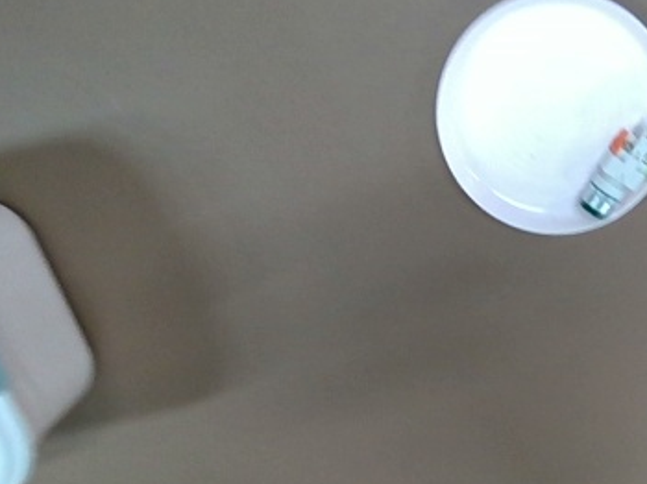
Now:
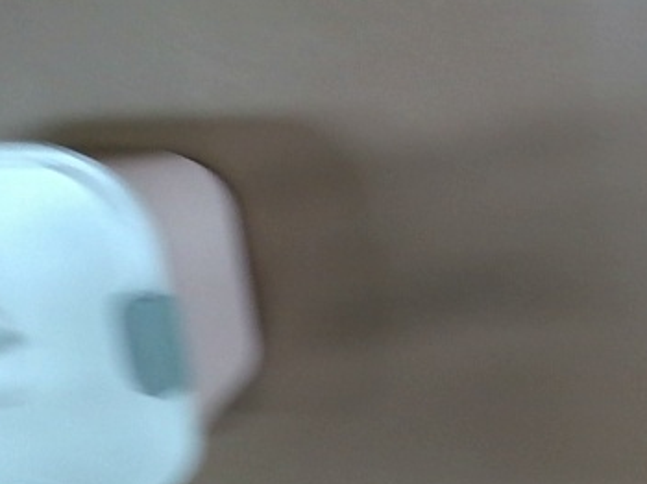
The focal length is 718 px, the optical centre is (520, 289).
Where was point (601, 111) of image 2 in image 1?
[329, 69]
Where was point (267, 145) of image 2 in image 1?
[49, 169]
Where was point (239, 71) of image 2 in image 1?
[3, 107]
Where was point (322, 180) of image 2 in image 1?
[108, 189]
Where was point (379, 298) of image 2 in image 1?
[191, 283]
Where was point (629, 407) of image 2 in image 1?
[435, 325]
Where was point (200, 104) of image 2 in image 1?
out of view
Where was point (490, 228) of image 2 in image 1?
[267, 195]
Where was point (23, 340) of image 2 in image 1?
out of view
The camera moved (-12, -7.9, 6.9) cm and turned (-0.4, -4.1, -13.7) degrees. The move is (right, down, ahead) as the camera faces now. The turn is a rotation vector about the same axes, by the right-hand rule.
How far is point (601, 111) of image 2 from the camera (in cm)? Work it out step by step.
In image 1: (329, 69)
Lens distortion: small
Without the rotation = (329, 69) rotated by (0.4, 4.1, 13.7) degrees = (439, 34)
Shift in x = 439 - 601 = -162 px
Pixels from centre = 439 - 520 = -81 px
Depth = (focal length * move right - pixels from centre * move ahead) / shift = (718 * (-12) - (-81) * 6.9) / (-162) = (-8616 - (-558.9)) / (-162) = -8057.1 / (-162) = 49.7 cm
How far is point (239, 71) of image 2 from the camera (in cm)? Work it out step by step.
In image 1: (3, 107)
Lens distortion: too large to triangulate
Depth ~ 52.6 cm
